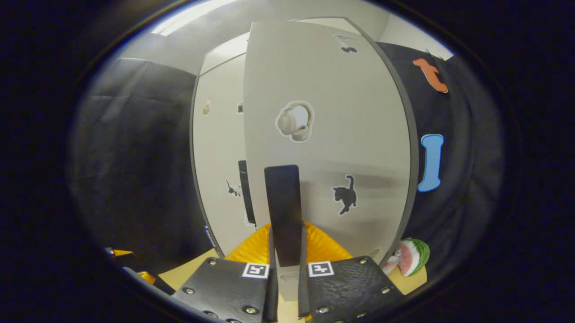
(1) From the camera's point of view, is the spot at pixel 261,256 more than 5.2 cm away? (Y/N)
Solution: Y
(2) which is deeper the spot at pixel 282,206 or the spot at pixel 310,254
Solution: The spot at pixel 282,206 is farther.
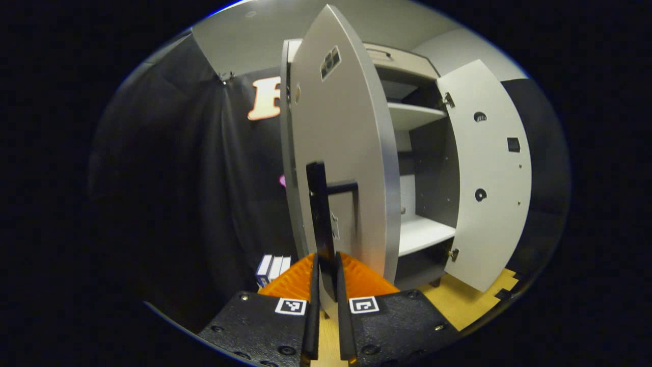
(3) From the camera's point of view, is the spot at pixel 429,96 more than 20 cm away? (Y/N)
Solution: Y
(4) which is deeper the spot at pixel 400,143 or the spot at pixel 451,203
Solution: The spot at pixel 400,143 is farther.
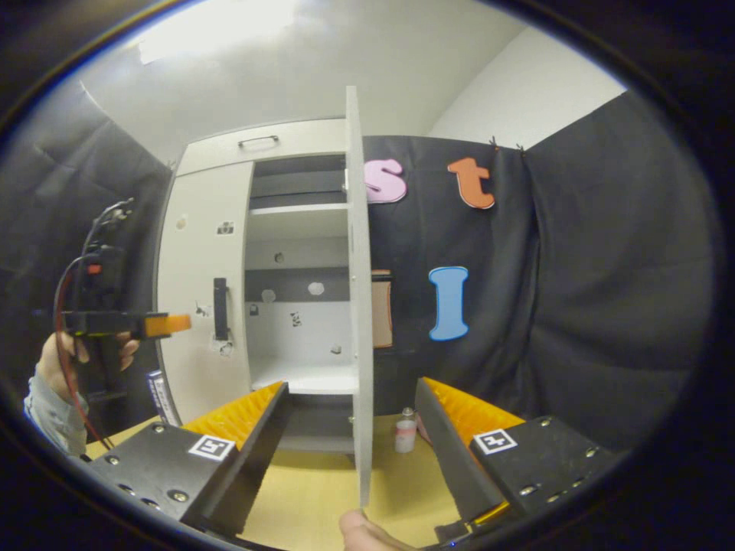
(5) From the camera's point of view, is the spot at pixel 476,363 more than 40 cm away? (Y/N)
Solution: Y
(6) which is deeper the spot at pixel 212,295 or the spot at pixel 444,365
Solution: The spot at pixel 444,365 is farther.
